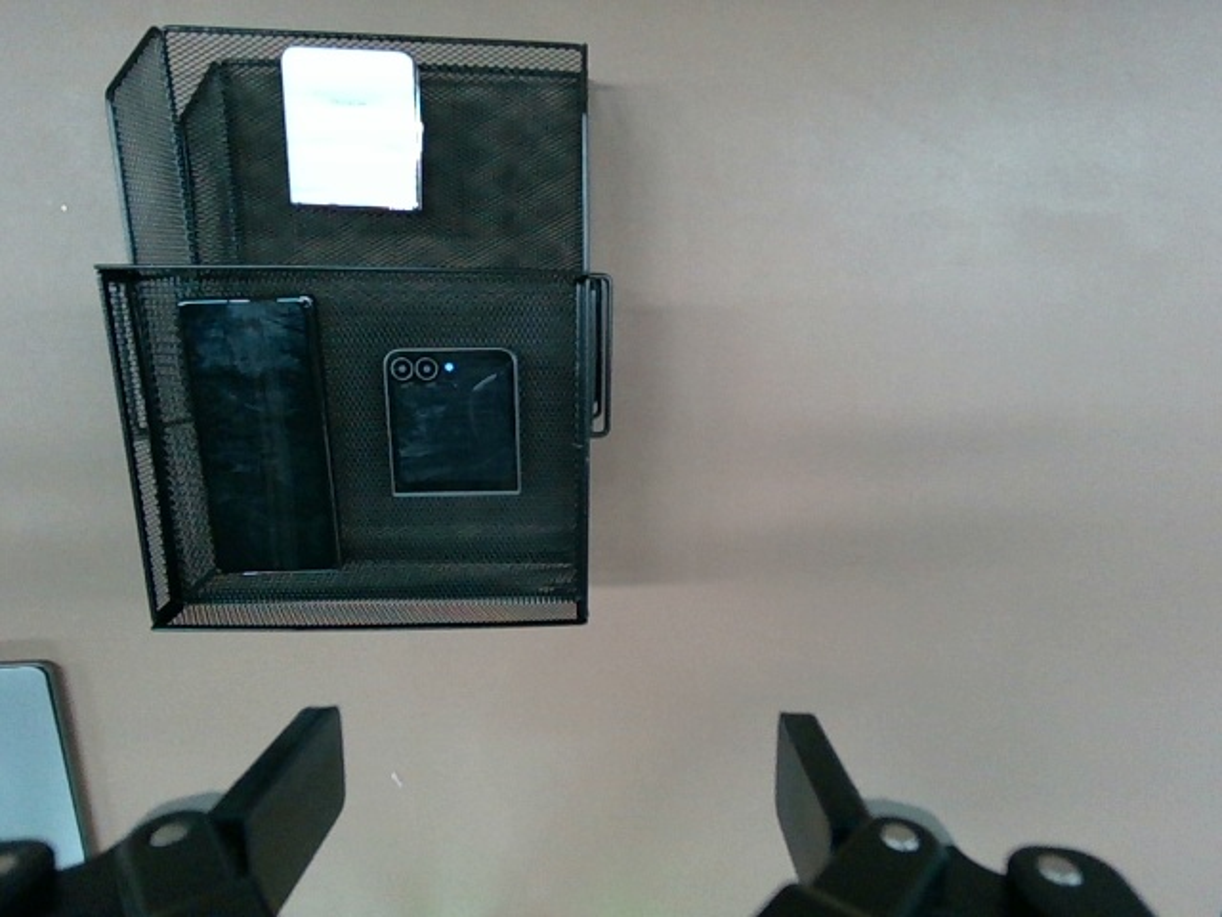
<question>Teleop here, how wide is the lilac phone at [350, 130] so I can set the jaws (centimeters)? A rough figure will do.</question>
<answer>8 centimeters</answer>
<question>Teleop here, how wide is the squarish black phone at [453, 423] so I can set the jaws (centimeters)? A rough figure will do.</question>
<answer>7 centimeters</answer>
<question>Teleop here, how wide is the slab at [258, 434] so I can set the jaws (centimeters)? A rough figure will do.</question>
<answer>7 centimeters</answer>
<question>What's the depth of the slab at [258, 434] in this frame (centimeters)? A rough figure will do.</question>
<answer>40 centimeters</answer>
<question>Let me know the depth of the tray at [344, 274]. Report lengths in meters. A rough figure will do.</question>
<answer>0.39 meters</answer>
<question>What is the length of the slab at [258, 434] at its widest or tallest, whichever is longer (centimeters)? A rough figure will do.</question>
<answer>15 centimeters</answer>
